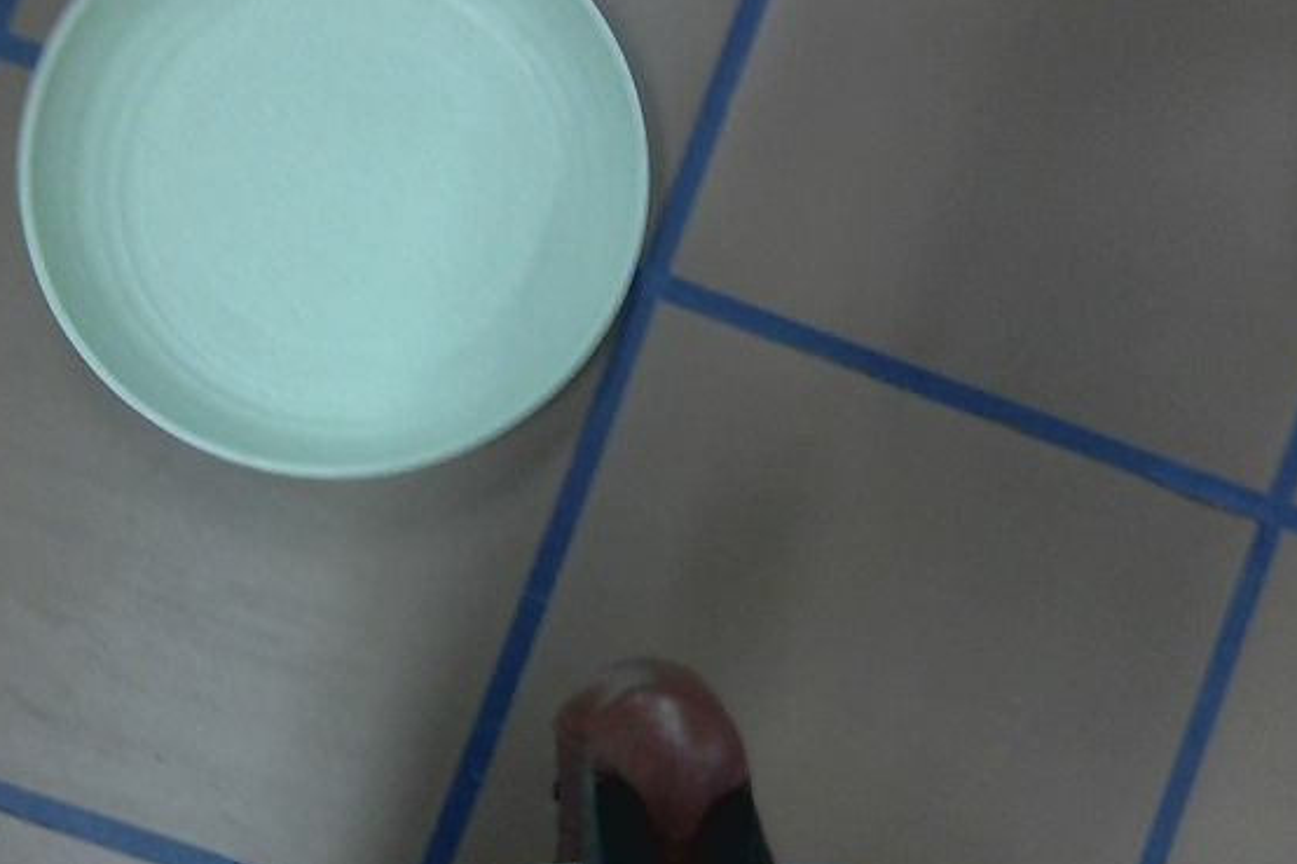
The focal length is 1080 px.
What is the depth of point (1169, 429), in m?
0.392
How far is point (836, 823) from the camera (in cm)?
37.9
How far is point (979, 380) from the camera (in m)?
0.387
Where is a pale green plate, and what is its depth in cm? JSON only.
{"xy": [333, 151], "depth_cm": 36.9}
